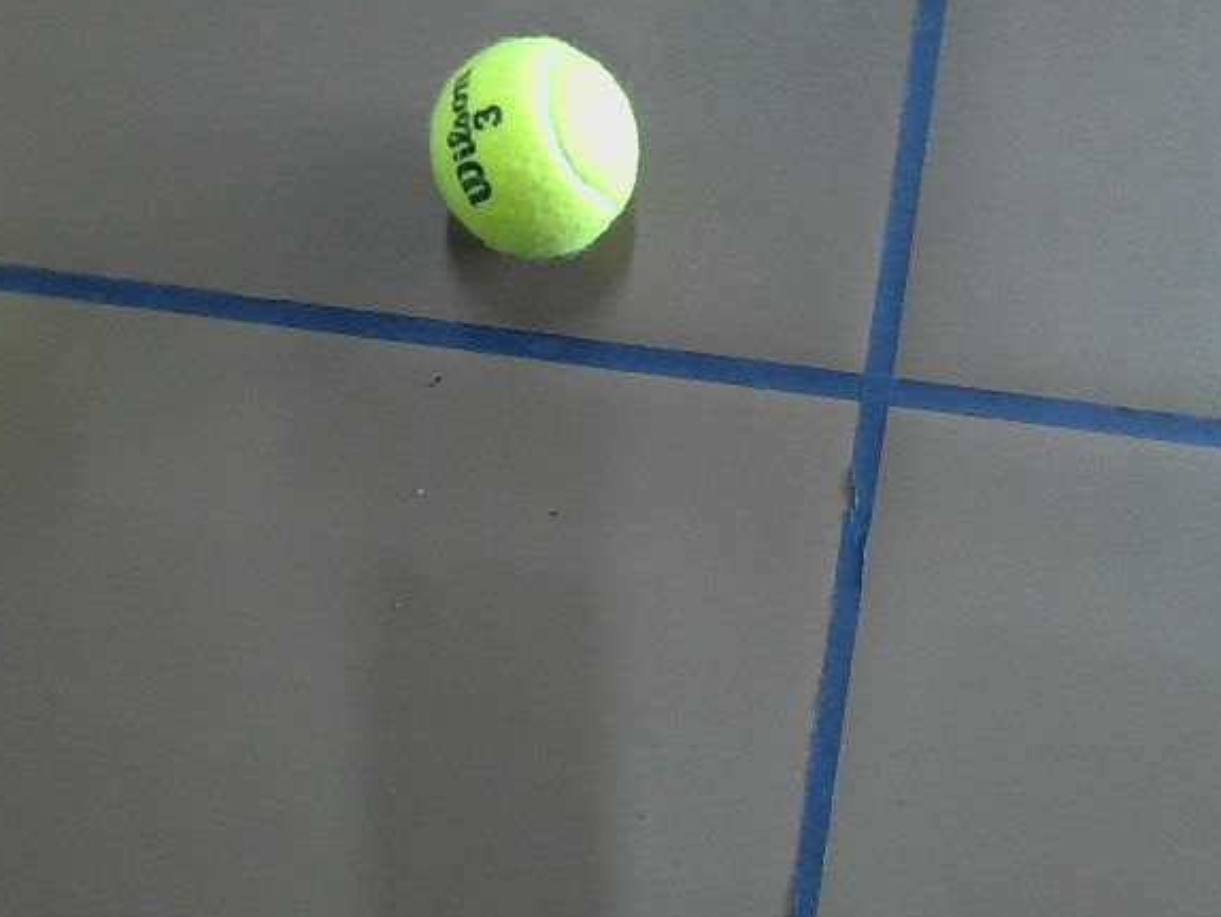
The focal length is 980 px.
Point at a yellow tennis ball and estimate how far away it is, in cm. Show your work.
Pixel: (534, 147)
Endpoints: (457, 69), (611, 223)
Size in pixels = √((611 - 457)² + (223 - 69)²) = 218 px
Real size ≈ 6.5 cm
Distance = focal length × real size / size in pixels = 980 × 6.5 / 218 = 29.2 cm
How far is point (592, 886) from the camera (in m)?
0.364
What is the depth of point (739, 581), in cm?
35.8
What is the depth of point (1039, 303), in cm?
34.9
